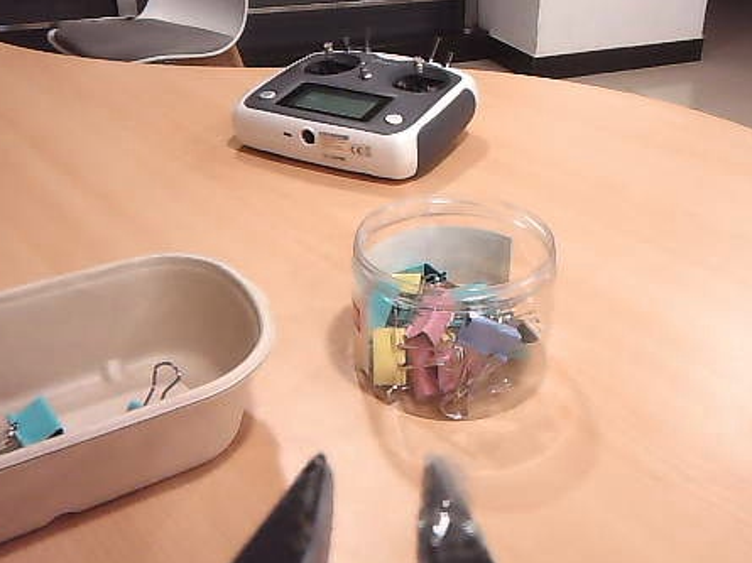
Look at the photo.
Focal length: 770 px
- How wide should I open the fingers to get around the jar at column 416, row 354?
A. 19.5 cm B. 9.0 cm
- B. 9.0 cm
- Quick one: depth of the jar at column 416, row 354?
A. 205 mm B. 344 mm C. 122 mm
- B. 344 mm
